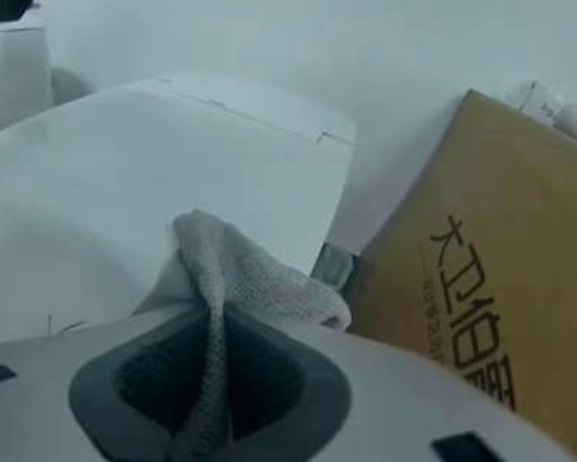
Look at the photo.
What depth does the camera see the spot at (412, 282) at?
I'd estimate 48.1 cm.

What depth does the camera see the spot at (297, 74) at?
I'd estimate 49.9 cm.

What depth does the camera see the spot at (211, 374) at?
I'd estimate 9.5 cm.

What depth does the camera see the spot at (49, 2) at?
I'd estimate 30.7 cm.

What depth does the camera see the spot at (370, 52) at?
I'd estimate 43.7 cm.

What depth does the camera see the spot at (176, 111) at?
I'd estimate 27.1 cm.

